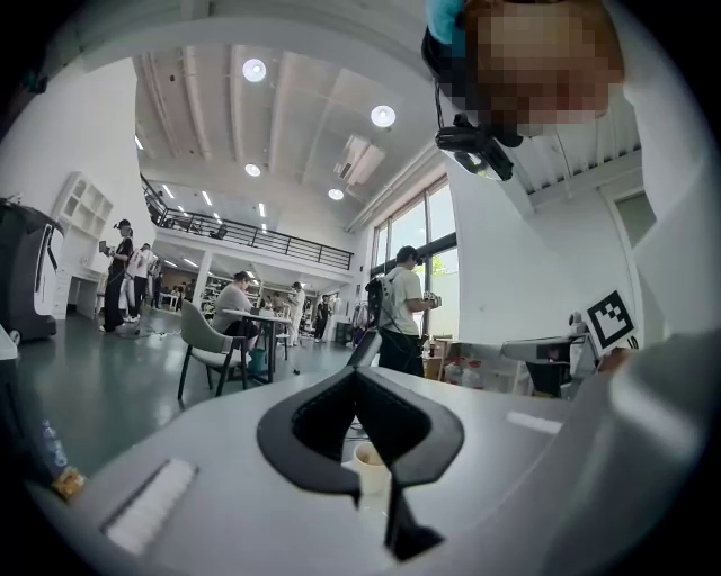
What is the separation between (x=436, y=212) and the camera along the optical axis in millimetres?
3818

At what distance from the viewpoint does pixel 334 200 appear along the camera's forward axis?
6.793m

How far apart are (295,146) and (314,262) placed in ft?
14.046

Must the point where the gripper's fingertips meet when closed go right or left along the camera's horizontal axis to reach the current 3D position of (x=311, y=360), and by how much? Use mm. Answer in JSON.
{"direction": "left", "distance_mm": 833}

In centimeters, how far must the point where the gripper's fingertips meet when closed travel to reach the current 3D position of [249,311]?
215.7

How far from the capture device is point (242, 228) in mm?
5947

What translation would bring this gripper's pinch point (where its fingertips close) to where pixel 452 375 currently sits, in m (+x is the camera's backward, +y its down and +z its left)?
(-1.680, 1.059, -1.188)

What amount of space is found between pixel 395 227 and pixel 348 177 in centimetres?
228.7

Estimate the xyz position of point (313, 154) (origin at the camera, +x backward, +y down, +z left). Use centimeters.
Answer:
(-495.4, -454.4, 143.8)

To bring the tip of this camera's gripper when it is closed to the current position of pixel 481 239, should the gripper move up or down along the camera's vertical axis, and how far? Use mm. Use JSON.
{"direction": "up", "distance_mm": 804}

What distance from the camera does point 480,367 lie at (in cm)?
160.6

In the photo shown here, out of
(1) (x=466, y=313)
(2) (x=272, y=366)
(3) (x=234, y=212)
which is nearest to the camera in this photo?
(2) (x=272, y=366)

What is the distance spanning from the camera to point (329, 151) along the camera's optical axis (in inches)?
189.12

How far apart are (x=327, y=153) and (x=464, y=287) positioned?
5814 millimetres

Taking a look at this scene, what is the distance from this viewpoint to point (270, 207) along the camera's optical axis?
6.320 m

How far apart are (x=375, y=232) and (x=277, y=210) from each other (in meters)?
4.198

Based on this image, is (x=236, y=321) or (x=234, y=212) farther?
(x=234, y=212)

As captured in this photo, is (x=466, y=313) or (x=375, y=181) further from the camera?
(x=375, y=181)

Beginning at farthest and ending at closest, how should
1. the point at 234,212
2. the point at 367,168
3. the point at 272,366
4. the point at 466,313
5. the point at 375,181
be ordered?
the point at 234,212, the point at 375,181, the point at 367,168, the point at 466,313, the point at 272,366

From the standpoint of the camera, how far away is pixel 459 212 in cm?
279.1

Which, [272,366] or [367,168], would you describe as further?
[367,168]

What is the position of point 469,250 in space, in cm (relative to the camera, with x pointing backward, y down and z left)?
(-251.5, -59.1, -191.0)

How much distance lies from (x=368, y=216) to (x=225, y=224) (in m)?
5.713

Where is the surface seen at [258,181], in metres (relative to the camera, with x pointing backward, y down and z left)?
(-5.696, -4.200, 3.902)

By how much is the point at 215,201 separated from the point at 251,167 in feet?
10.810

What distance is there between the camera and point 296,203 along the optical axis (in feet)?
21.173

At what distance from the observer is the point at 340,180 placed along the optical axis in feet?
19.521
